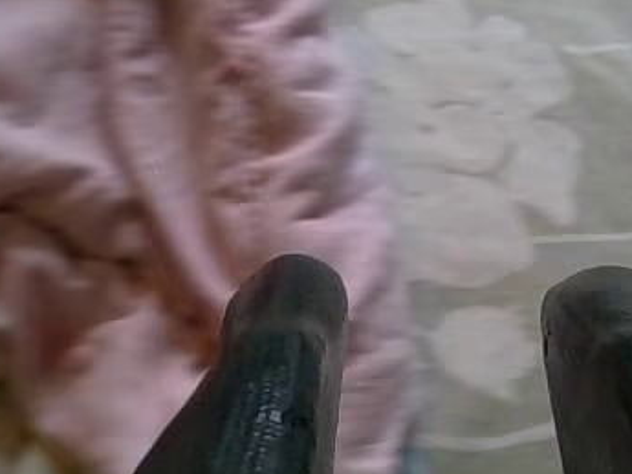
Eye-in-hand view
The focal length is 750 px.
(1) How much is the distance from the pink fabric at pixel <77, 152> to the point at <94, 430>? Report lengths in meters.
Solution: 0.065
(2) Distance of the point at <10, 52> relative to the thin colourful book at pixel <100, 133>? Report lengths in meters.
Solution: Not visible.
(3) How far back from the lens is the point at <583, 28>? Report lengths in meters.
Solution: 0.265
